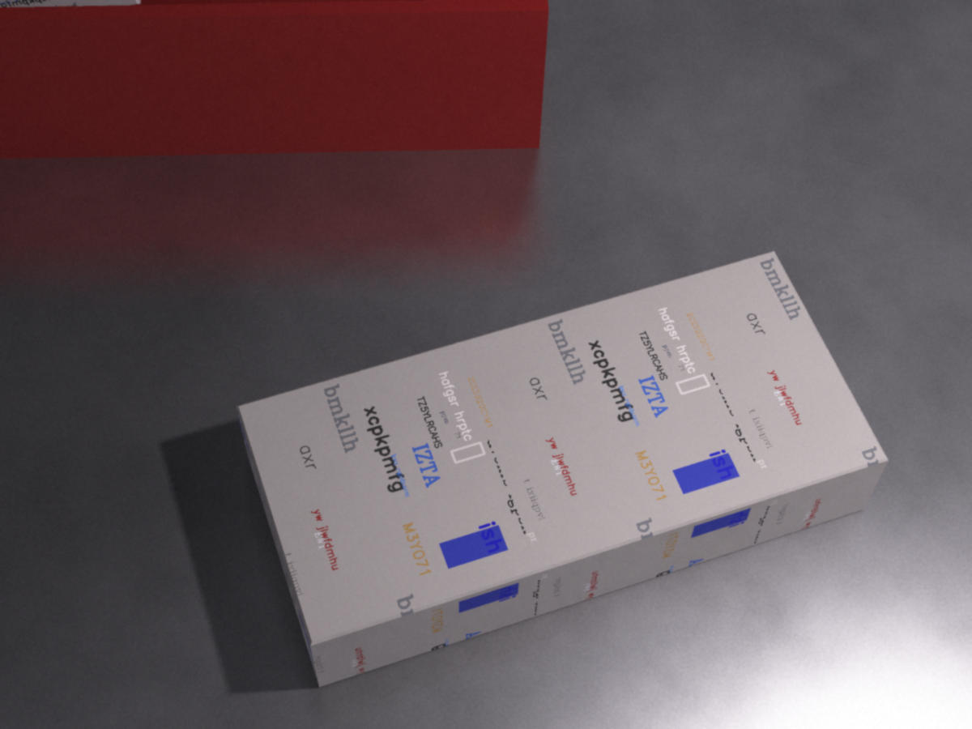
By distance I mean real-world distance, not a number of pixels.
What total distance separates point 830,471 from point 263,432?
0.180m

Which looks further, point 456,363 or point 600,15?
point 600,15

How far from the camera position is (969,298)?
22.67 inches

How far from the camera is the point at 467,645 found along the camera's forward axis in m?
0.503

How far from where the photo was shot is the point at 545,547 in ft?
1.578

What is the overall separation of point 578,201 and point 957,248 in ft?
0.468

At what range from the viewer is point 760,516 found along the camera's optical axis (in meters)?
0.502

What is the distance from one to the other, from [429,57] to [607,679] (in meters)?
0.228

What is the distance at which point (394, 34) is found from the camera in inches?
21.76

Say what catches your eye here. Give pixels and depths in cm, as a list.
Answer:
- box [554, 462]: 49.6 cm

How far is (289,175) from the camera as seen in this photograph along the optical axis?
601mm

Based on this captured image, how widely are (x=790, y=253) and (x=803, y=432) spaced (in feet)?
0.340

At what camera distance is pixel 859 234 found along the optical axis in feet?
1.936

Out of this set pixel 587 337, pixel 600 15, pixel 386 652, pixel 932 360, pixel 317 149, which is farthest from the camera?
pixel 600 15

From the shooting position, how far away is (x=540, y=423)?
19.83 inches

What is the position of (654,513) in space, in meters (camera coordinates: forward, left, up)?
(0.487, -0.052, -0.046)

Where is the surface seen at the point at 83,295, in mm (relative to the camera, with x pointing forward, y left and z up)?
(571, 146, 25)

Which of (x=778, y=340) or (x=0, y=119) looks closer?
(x=778, y=340)
